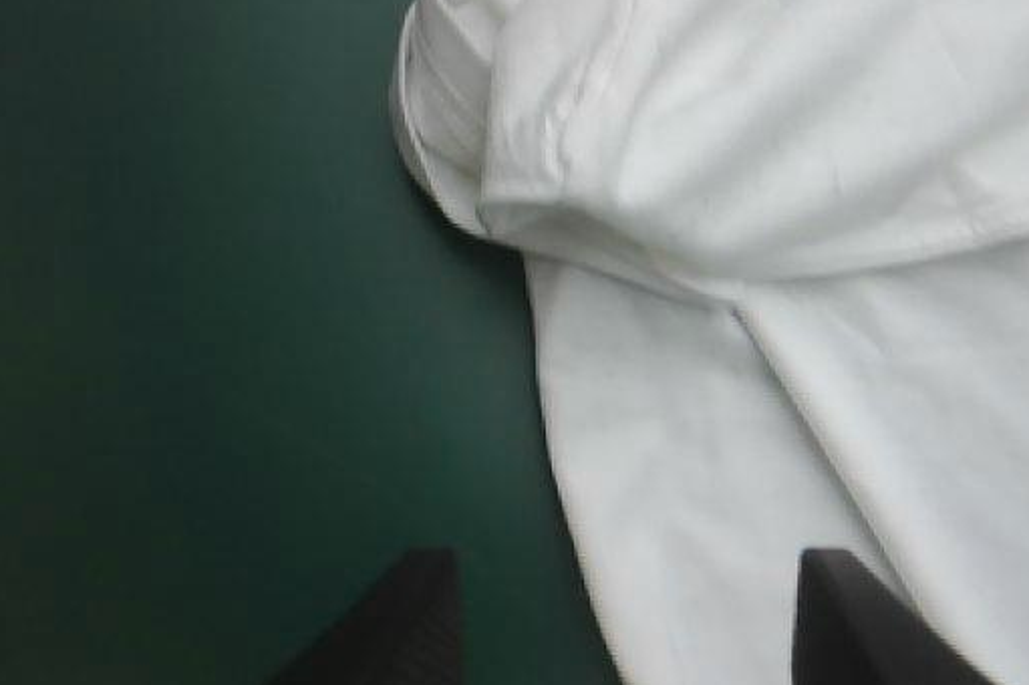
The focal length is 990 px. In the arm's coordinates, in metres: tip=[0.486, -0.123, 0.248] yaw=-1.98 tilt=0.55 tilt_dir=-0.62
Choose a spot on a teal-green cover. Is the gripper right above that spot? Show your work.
Teal-green cover: pixel (192, 327)
Where the gripper would land: (562, 570)
Gap right in the picture ≈ -0.100 m
Gap up in the picture ≈ 0.069 m
Picture right, in the arm's axes = (cos(yaw), sin(yaw)) = (cos(-1.98), sin(-1.98)) = (-0.398, -0.917)
Picture up, in the arm's axes = (-sin(yaw), cos(yaw)) = (0.917, -0.398)
Move = gap right · picture right + gap up · picture up = -0.100 · (-0.398, -0.917) + 0.069 · (0.917, -0.398) = (0.103, 0.064) m
Goal = tip + move = (0.486, -0.123) + (0.103, 0.064) = (0.589, -0.059) m
Distance to move = √(0.103² + 0.064²) = 0.121 m
Lined up (within 0.02 m)? 0.121 ≥ 0.02, so no
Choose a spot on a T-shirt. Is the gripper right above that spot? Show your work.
T-shirt: pixel (959, 327)
Where the gripper would land: (562, 570)
Gap right in the picture ≈ 0.121 m
Gap up in the picture ≈ 0.070 m
Picture right, in the arm's axes = (cos(yaw), sin(yaw)) = (cos(-1.98), sin(-1.98)) = (-0.398, -0.917)
Picture up, in the arm's axes = (-sin(yaw), cos(yaw)) = (0.917, -0.398)
Move = gap right · picture right + gap up · picture up = 0.121 · (-0.398, -0.917) + 0.070 · (0.917, -0.398) = (0.016, -0.139) m
Goal = tip + move = (0.486, -0.123) + (0.016, -0.139) = (0.502, -0.262) m
Distance to move = √(0.016² + (-0.139)²) = 0.140 m
Lined up (within 0.02 m)? 0.140 ≥ 0.02, so no
